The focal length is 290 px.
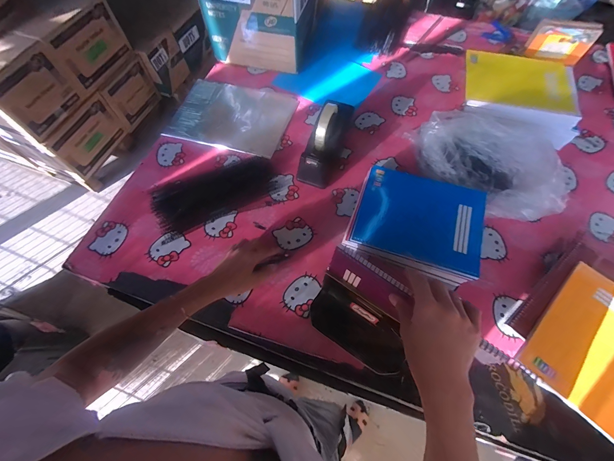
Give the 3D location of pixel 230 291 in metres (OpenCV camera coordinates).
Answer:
(-0.138, 0.109, 0.511)

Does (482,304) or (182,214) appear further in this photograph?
(182,214)

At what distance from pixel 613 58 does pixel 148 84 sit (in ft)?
7.493

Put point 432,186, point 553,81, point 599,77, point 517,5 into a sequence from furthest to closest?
point 517,5
point 599,77
point 553,81
point 432,186

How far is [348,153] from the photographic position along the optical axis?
29.62 inches

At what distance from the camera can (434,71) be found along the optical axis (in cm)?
90.9

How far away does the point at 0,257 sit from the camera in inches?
63.46

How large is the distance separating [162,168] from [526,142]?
87.2cm

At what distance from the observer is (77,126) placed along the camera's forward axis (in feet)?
4.952

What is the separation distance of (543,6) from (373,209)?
2367 millimetres

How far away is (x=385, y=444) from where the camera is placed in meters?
1.161

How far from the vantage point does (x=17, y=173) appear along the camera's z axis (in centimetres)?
189.7

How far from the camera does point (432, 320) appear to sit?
1.055 feet

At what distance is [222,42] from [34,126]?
109.3cm

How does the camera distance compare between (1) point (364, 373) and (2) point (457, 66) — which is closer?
(1) point (364, 373)

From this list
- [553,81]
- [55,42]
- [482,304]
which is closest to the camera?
[482,304]

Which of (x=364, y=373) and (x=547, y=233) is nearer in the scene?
(x=364, y=373)

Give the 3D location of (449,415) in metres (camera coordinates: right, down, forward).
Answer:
(0.152, 0.197, 0.305)

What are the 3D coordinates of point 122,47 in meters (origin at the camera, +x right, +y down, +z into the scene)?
(-1.083, -1.068, 1.670)

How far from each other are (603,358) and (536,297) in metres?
0.127

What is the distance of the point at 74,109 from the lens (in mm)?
1483

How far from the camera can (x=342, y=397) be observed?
1.264 m

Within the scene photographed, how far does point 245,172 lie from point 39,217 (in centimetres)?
175.1
